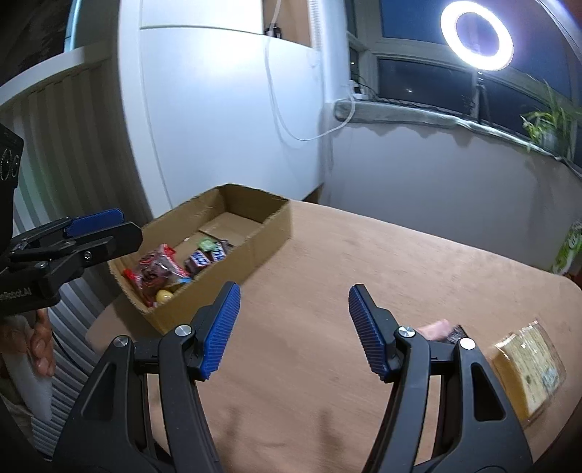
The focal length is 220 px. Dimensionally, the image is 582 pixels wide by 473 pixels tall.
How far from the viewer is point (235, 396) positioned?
16.0 cm

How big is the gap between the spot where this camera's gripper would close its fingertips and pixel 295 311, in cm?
12.8

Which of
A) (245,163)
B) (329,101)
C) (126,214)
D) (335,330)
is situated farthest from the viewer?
(329,101)

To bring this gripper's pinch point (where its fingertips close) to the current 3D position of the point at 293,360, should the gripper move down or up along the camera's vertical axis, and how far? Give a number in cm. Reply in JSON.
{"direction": "down", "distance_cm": 9.0}

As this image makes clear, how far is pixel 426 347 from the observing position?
0.062 metres

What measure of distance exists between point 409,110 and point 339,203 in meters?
0.464

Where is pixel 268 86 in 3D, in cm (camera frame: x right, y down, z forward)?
(-5.6, -35.1, 46.4)

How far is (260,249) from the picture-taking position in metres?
0.295

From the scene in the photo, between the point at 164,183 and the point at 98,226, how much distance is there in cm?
20.0

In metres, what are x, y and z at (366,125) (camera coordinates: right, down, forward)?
(0.254, -0.356, 0.675)

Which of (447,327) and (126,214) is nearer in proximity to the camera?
(447,327)

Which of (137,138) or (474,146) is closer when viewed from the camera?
(137,138)

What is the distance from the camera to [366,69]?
109.8 centimetres

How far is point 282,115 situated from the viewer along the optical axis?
54.3 cm

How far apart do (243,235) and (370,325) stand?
0.310 m

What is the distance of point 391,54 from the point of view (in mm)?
977

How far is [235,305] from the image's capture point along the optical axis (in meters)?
0.109

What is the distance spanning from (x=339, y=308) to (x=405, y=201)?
0.629 meters

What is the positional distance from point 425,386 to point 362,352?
0.555 ft

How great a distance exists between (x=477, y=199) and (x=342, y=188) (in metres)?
0.525

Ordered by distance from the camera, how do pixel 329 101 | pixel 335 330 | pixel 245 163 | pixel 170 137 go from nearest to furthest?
pixel 335 330 < pixel 170 137 < pixel 245 163 < pixel 329 101

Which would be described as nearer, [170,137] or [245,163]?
[170,137]

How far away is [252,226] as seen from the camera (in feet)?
1.271

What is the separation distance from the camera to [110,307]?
0.247 meters

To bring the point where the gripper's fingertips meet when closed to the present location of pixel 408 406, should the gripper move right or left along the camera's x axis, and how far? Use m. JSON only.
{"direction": "right", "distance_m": 0.030}

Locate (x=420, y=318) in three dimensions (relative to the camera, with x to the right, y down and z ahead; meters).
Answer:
(0.150, 0.103, 0.216)

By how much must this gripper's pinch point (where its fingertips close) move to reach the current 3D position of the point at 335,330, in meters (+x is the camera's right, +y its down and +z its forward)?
(0.045, 0.070, 0.090)
